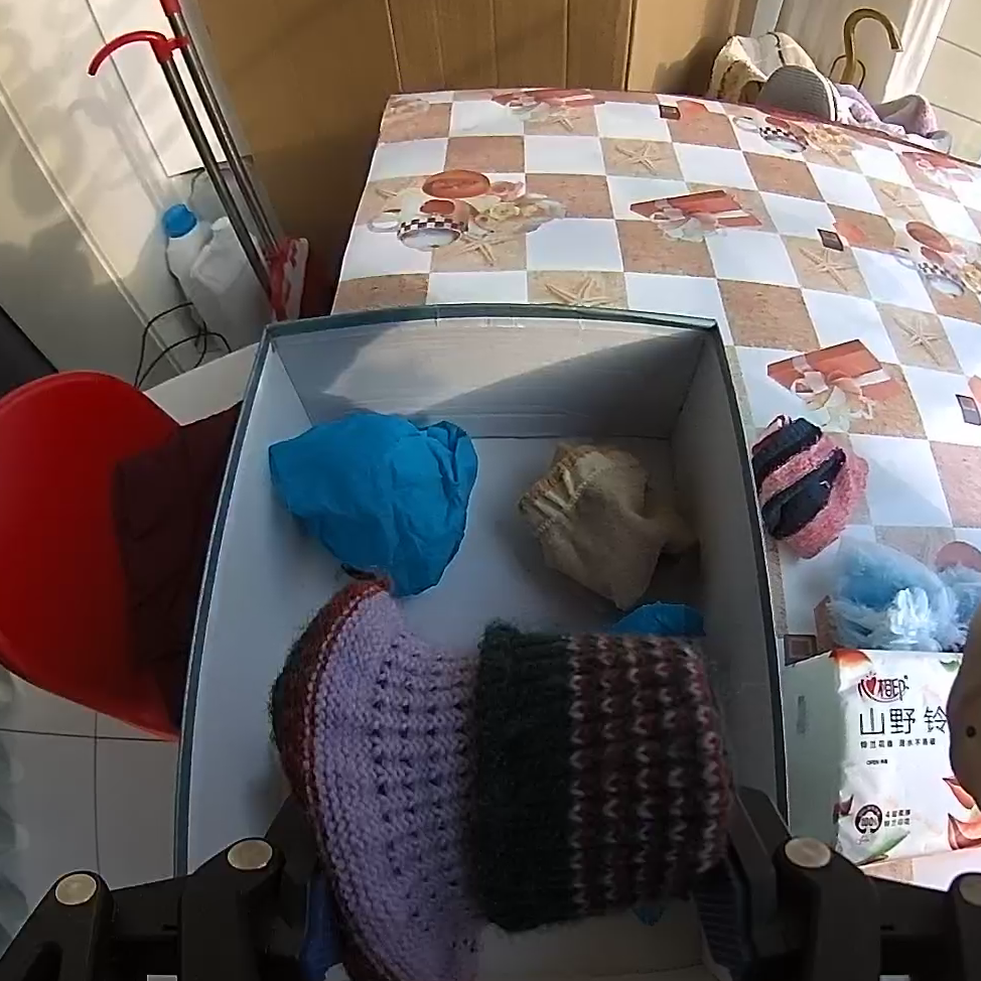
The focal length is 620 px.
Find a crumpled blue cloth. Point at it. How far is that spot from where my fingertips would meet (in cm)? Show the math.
Where the fingertips would meet: pixel (525, 738), depth: about 13.1 cm
Crumpled blue cloth: pixel (377, 502), depth: about 25.9 cm
Ahead = object depth - fingertip depth = 25.9 - 13.1 = 12.8 cm
Right of the fingertips: about -6.4 cm
Down from the fingertips: about -6.7 cm
Total distance = sqrt(ahead^2 + right^2 + down^2) = sqrt(12.8^2 + (-6.4)^2 + (-6.7)^2) = 15.8 cm
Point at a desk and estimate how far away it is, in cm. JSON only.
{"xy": [744, 204], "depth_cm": 41.8}
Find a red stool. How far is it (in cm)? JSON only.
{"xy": [29, 547], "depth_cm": 41.2}
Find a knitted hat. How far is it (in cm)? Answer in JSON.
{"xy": [503, 758], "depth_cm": 8.2}
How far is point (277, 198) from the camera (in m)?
0.883
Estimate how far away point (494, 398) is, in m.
0.304
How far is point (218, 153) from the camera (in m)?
0.630
